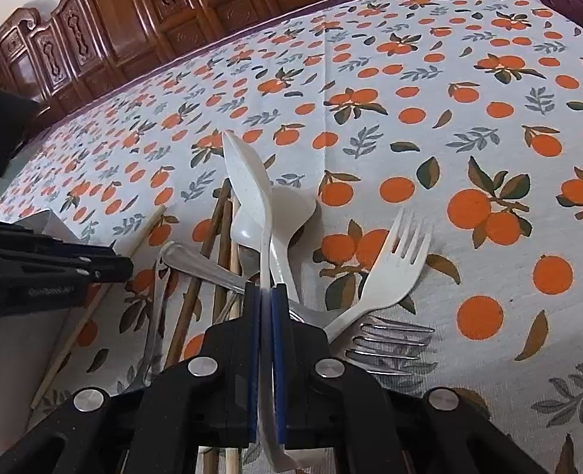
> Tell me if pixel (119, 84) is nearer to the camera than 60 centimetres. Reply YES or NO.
NO
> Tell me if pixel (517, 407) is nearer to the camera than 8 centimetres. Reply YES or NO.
NO
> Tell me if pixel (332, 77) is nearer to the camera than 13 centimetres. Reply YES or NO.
NO
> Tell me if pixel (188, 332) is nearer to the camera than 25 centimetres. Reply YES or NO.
YES
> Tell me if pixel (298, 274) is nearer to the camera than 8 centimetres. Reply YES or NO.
NO
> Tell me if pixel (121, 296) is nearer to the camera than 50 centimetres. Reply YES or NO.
YES
